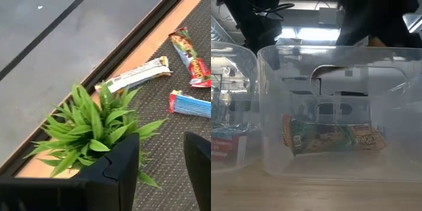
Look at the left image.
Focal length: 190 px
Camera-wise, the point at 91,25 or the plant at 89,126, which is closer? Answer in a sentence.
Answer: The nearer one is the plant at 89,126.
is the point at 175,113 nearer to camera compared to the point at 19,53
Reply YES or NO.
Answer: YES
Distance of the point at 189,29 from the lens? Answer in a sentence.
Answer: It's 13.8 in away.
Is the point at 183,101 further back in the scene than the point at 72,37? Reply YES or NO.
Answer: NO
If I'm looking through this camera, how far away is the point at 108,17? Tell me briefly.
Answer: Roughly 60.0 in from the viewpoint.
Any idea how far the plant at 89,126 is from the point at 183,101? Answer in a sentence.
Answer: It comes to 6.8 in.
